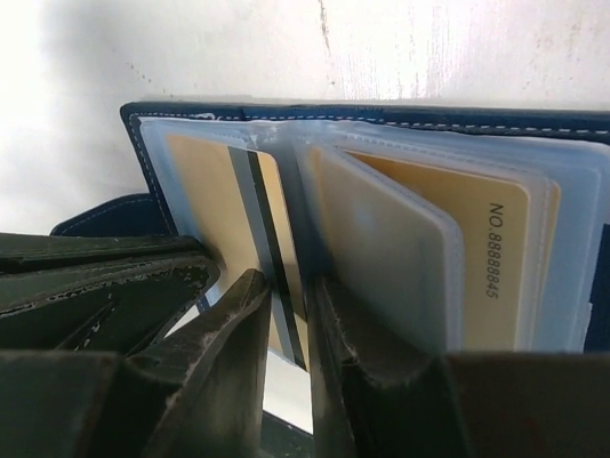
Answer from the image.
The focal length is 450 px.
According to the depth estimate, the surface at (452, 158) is 0.10 metres from the camera.
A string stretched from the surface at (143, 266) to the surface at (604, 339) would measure 0.13 metres.
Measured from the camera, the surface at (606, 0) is 0.08 metres away.
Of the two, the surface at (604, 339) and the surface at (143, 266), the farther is the surface at (143, 266).
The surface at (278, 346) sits 0.17 metres from the camera.
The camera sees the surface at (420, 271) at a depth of 0.11 metres.
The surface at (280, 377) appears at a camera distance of 0.21 metres.
